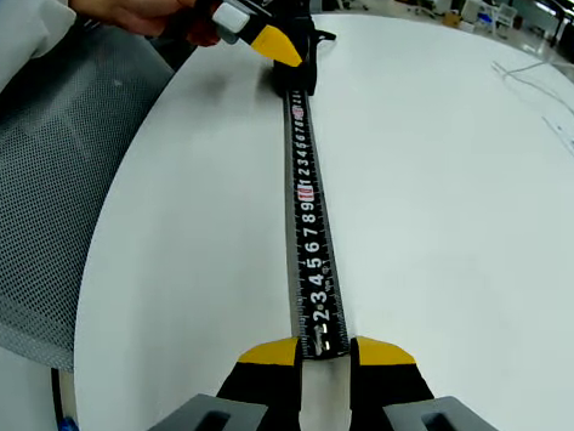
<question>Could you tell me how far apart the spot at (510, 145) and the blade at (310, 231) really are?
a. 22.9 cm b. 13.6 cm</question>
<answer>a. 22.9 cm</answer>
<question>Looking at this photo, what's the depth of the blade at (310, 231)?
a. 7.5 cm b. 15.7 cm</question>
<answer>b. 15.7 cm</answer>
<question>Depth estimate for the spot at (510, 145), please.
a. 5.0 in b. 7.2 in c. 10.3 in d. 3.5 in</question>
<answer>b. 7.2 in</answer>
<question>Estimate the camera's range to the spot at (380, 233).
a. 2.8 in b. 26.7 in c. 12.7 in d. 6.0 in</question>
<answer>d. 6.0 in</answer>
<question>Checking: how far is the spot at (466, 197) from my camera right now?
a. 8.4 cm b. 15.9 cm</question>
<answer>b. 15.9 cm</answer>
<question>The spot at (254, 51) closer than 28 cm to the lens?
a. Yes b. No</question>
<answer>b. No</answer>
